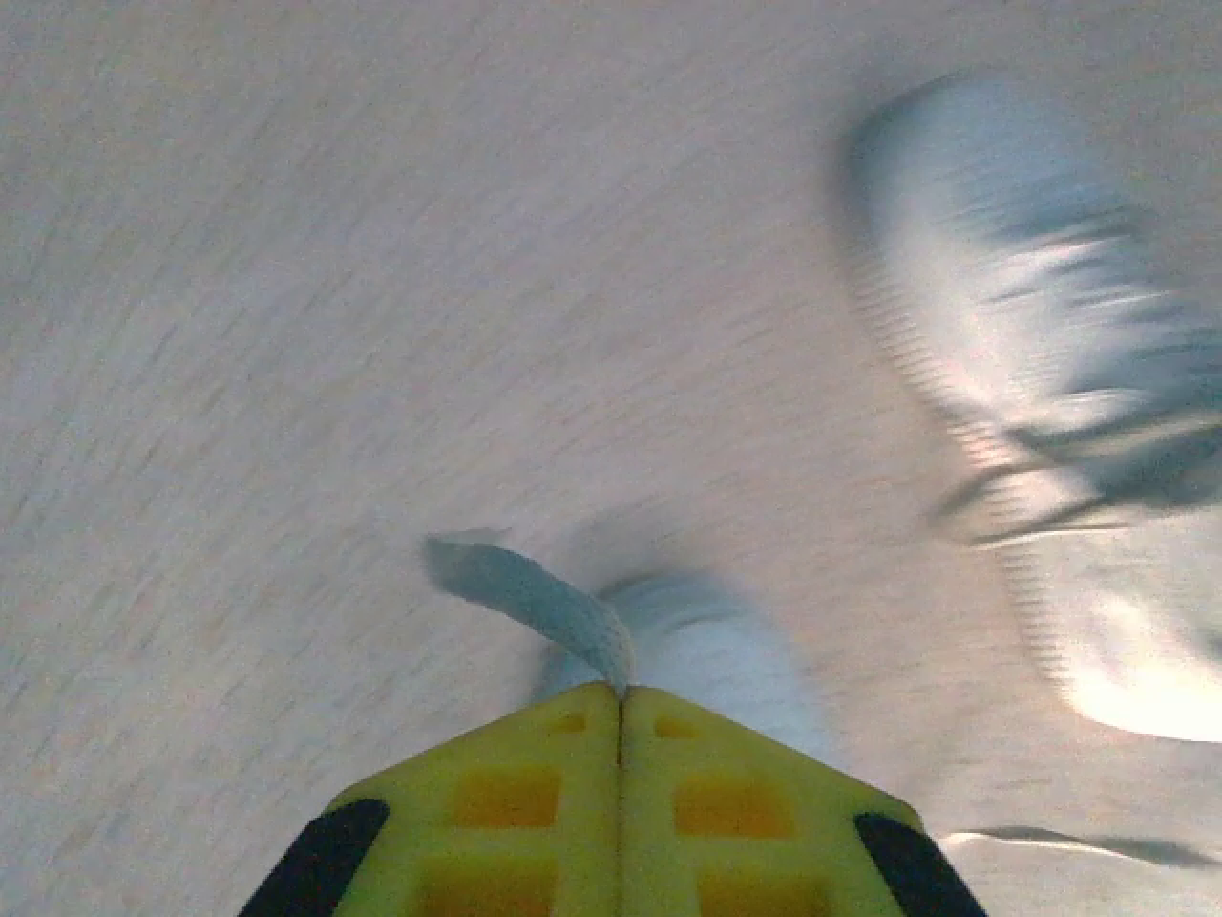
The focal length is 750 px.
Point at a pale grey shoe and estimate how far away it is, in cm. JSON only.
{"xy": [1020, 304], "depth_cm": 26.4}
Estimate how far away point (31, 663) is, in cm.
23.0
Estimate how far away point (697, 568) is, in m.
0.284
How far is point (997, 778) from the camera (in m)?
0.303
